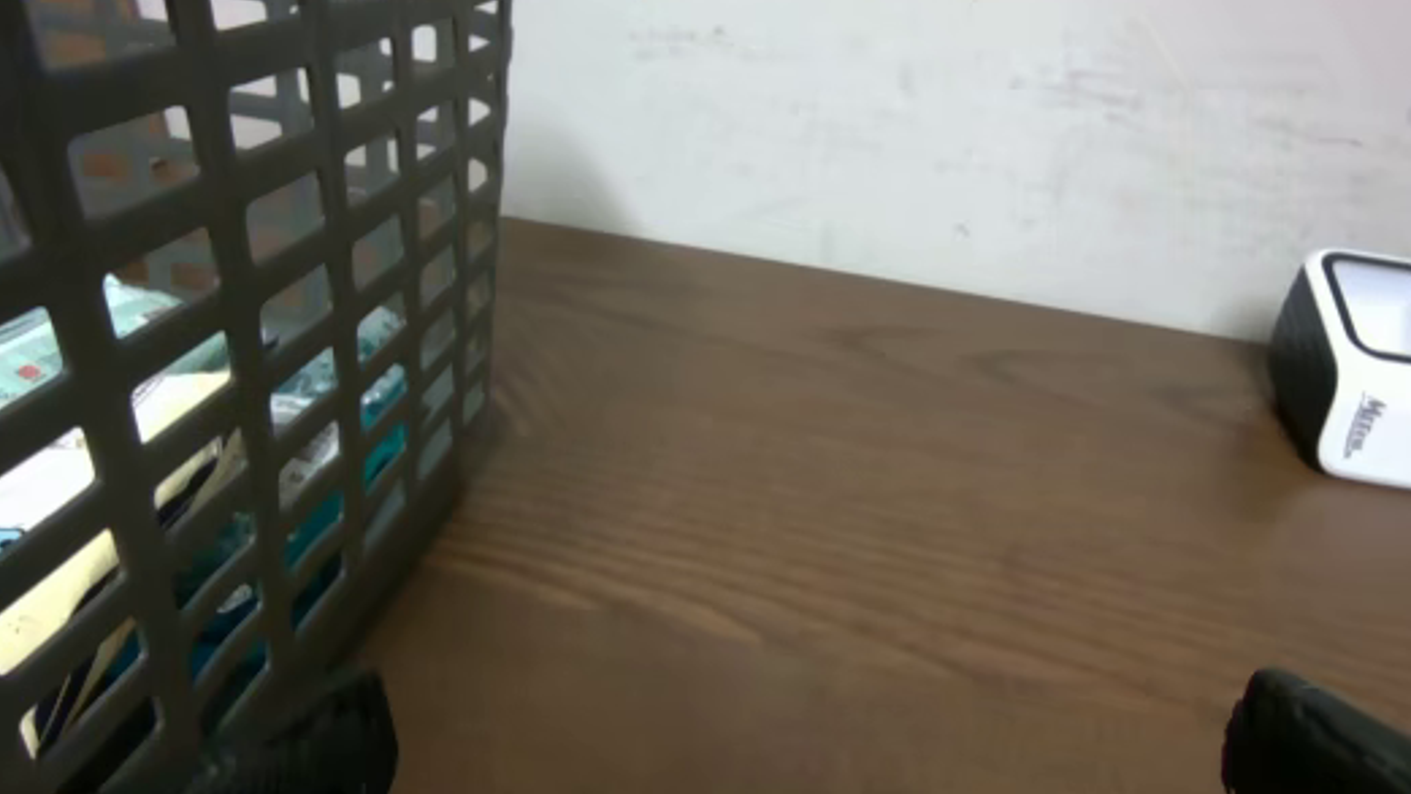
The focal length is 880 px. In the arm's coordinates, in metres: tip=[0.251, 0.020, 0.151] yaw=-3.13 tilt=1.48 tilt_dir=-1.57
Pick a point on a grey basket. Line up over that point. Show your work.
Grey basket: pixel (218, 77)
Spot straight below the gripper: below the picture
Error right in the picture ≈ -0.110 m
Error up in the picture ≈ 0.099 m
Picture right, in the arm's axes = (cos(yaw), sin(yaw)) = (cos(-3.13), sin(-3.13)) = (-1.000, -0.012)
Picture up, in the arm's axes = (-sin(yaw), cos(yaw)) = (0.012, -1.000)
Move = error right × picture right + error up × picture up = -0.110 × (-1.000, -0.012) + 0.099 × (0.012, -1.000) = (0.111, -0.098) m
New position = tip + move = (0.251, 0.020) + (0.111, -0.098) = (0.362, -0.078) m
Distance to move = √(0.111² + (-0.098)²) = 0.148 m
Lined up already (within 0.02 m)? 0.148 ≥ 0.02, so no
